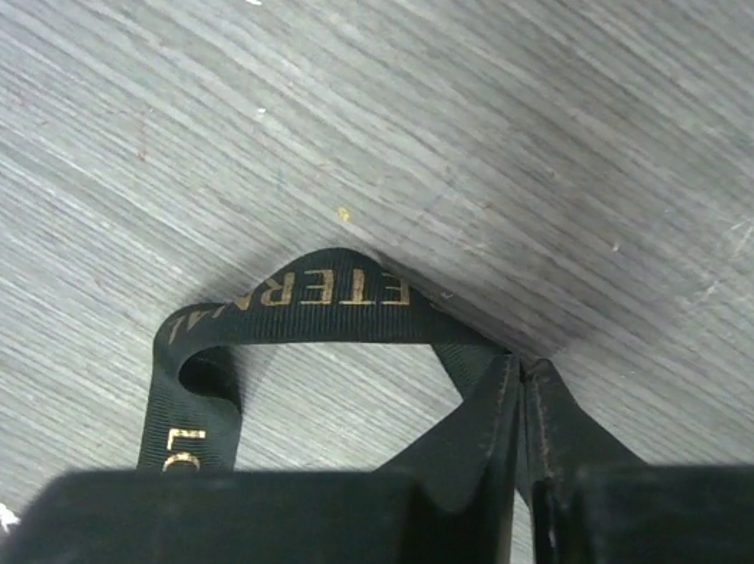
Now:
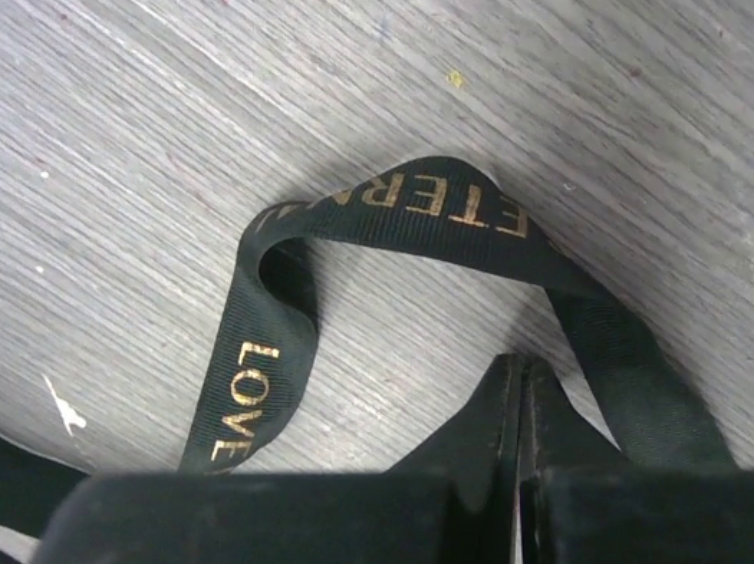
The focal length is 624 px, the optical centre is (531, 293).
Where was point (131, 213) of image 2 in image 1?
[64, 331]
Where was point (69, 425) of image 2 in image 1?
[7, 525]
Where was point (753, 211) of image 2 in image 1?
[598, 308]
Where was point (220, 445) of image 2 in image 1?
hidden
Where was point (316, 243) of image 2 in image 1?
[235, 349]
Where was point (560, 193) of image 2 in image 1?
[440, 300]
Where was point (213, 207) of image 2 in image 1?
[140, 323]
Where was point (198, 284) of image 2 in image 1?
[130, 390]
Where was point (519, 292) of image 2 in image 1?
[415, 381]
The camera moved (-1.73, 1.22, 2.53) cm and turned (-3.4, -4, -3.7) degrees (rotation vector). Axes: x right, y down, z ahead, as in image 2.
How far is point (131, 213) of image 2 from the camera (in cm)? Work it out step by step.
Same point in image 1: (64, 331)
Lens distortion: small
With the camera's turn undone = (64, 331) rotated by (3.4, 4, 3.7) degrees = (129, 266)
Parallax in y = 266 - 213 = 53 px
Pixels from centre = 266 - 293 = -27 px
Depth = (focal length * move down - pixels from centre * move ahead) / parallax = (624 * 1.22 - (-27) * 2.53) / 53 = (761.28 - (-68.31)) / 53 = 829.59 / 53 = 15.7 cm
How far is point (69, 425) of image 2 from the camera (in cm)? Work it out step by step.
Same point in image 1: (7, 525)
Lens distortion: too large to triangulate
Estimated depth: about 19.5 cm
